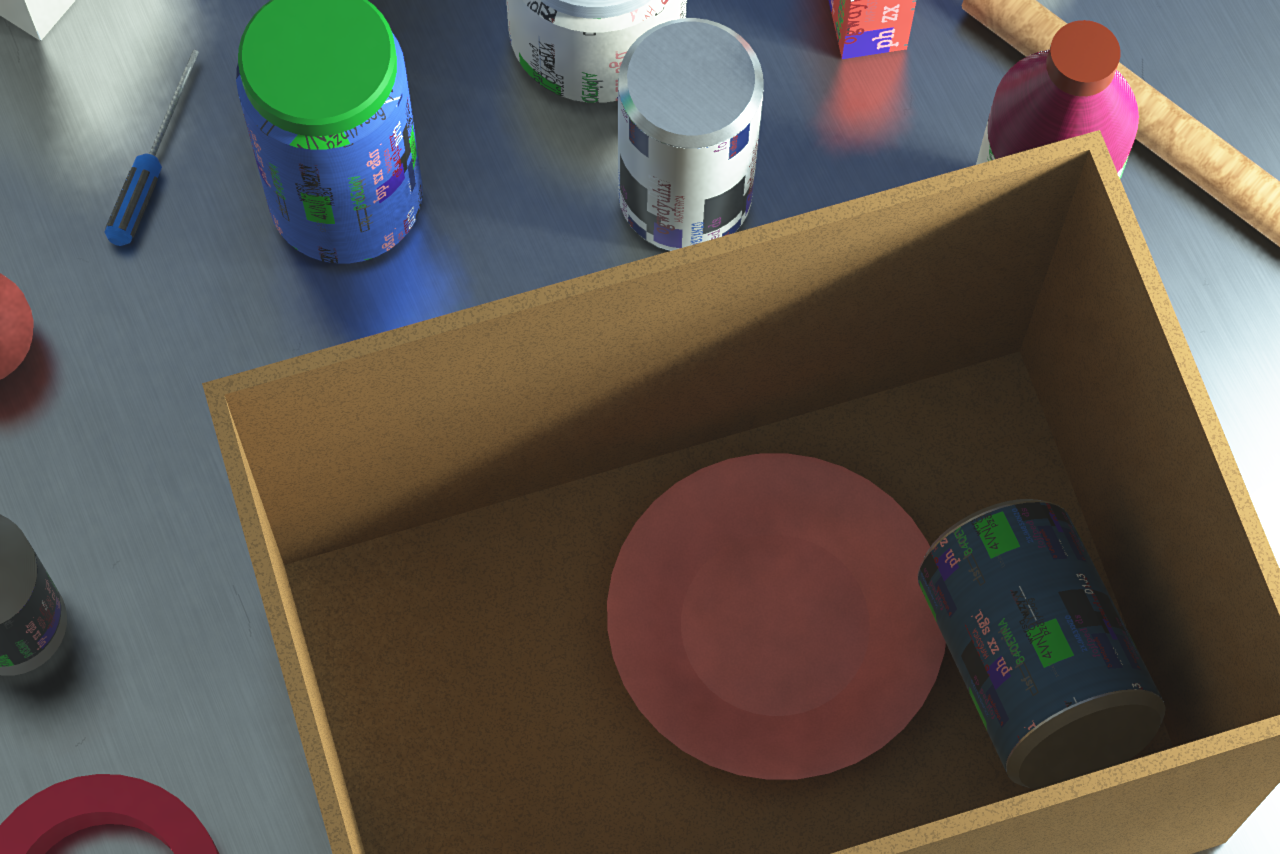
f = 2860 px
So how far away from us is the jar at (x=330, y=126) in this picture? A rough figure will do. 1.3m
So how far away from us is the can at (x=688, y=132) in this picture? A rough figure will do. 1.3m
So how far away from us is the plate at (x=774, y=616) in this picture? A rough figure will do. 1.3m
